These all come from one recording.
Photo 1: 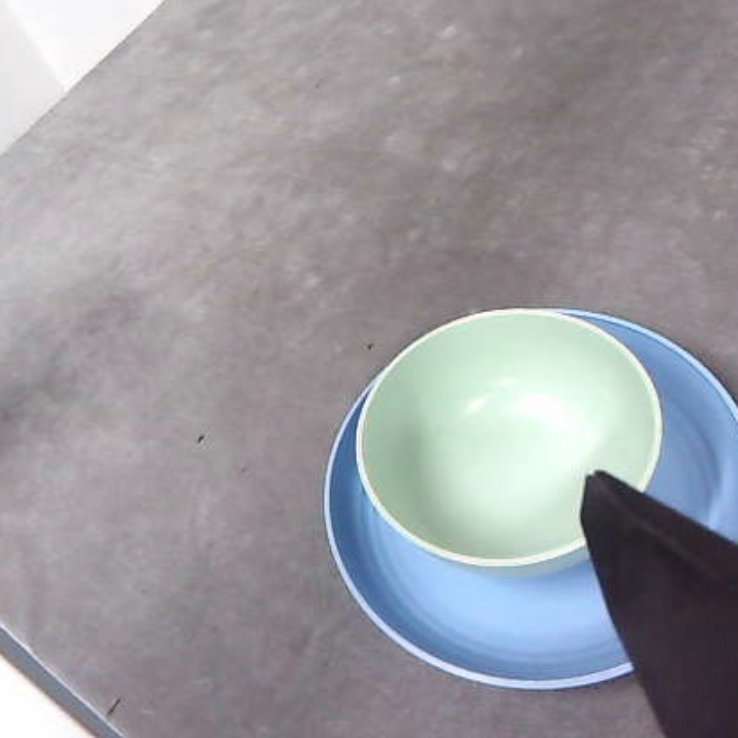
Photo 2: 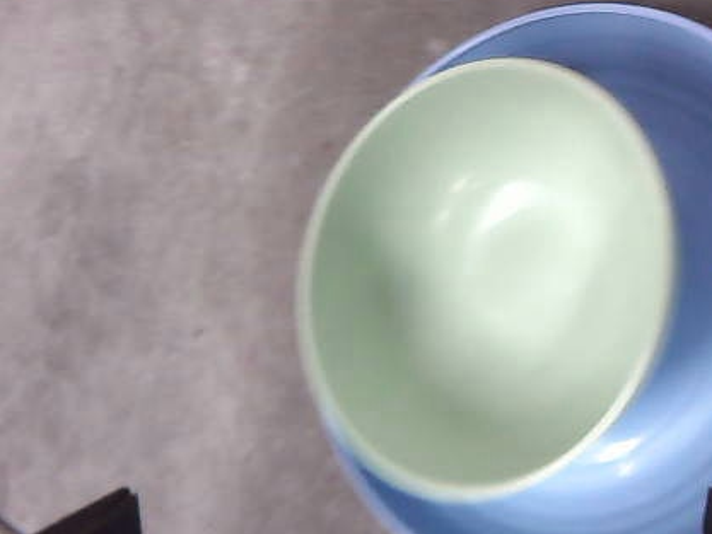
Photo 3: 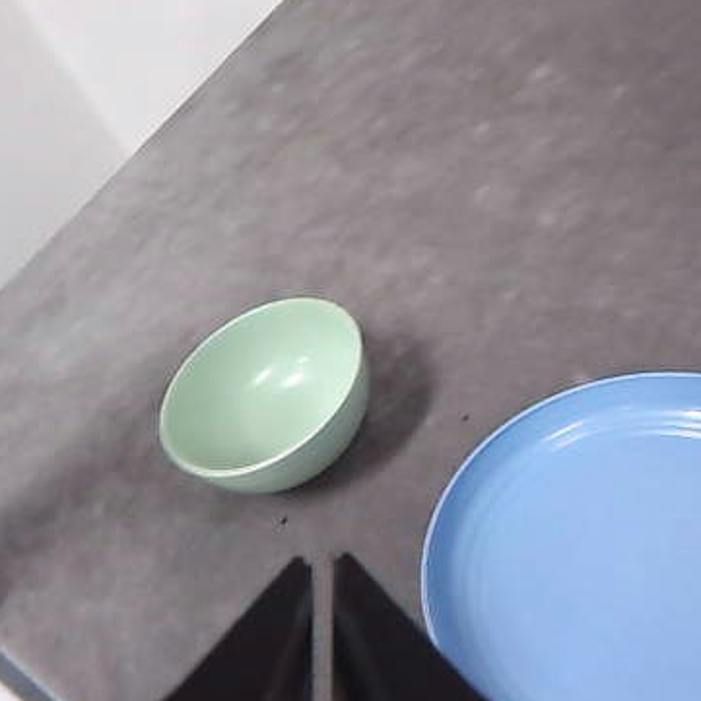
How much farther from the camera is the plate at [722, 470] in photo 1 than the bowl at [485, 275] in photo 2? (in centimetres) 6.7 cm
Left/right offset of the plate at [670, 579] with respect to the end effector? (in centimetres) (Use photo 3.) right: 15.6 cm
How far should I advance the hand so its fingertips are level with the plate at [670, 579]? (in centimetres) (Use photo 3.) about 22.6 cm
